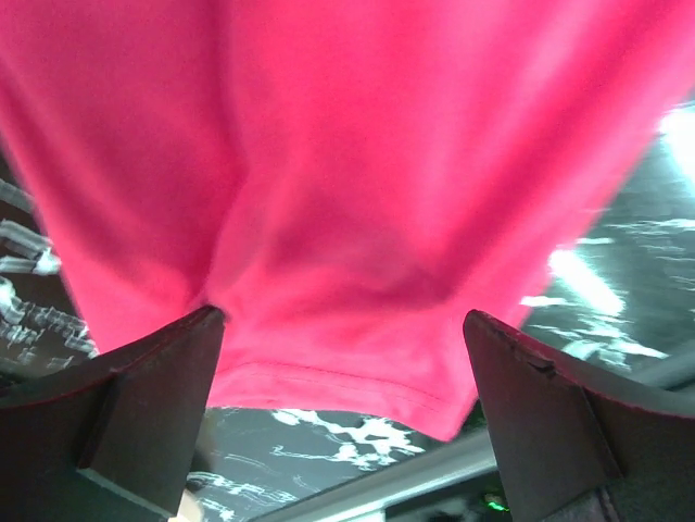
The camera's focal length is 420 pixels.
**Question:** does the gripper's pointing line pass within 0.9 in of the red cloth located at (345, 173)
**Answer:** No

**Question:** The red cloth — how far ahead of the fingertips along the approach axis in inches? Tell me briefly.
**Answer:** 0.6 in from the fingertips.

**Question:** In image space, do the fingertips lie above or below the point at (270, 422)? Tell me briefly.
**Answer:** The fingertips appear above the point at (270, 422) in the 2D image.

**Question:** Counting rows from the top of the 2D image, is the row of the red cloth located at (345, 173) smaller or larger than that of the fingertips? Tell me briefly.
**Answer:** The row number is smaller for the red cloth located at (345, 173).

